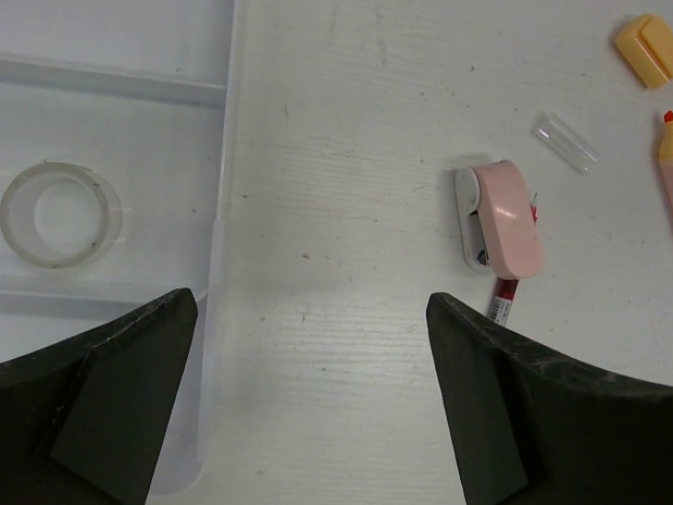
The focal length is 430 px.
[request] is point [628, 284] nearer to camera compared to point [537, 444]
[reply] No.
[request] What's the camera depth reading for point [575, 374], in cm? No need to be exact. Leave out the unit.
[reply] 8
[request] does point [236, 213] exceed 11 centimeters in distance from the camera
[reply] Yes.
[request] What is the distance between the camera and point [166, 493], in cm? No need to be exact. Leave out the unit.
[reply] 20
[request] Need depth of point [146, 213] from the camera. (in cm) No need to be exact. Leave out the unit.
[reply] 22
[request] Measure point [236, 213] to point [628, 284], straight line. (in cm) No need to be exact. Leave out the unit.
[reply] 25
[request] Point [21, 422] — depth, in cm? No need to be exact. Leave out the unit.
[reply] 7
